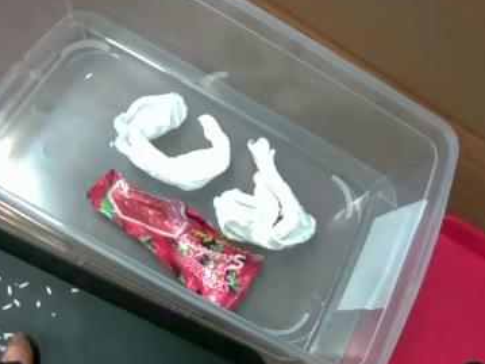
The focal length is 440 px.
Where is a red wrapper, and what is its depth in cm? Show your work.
Position in the image: (216, 268)
Opposite edges: (98, 183), (247, 288)
Size in pixels = √((247 − 98)² + (288 − 183)²) = 182 px
Actual size ≈ 13.4 cm
Distance = focal length × actual size ÷ size in pixels = 440 × 13.4 ÷ 182 = 32.4 cm
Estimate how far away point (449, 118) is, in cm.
43.3
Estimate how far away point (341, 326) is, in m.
0.307
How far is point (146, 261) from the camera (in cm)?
32.3
